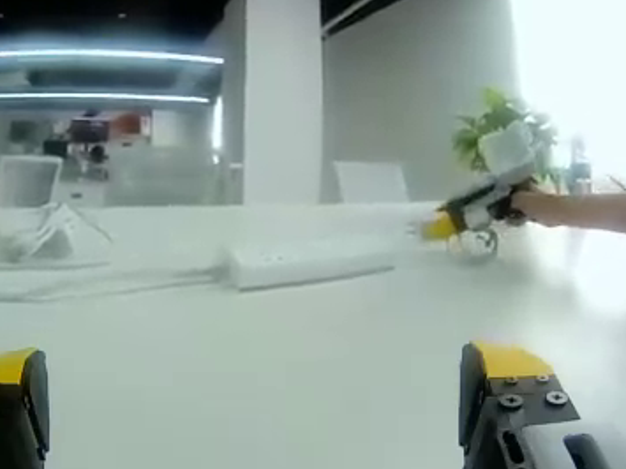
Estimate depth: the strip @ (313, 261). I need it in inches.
14.8

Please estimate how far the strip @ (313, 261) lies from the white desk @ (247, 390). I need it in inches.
7.6

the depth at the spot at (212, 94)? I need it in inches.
180.2

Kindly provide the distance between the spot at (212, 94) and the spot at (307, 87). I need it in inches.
75.4

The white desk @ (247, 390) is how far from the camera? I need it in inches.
7.7

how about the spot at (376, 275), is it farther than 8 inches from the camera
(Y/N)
Y

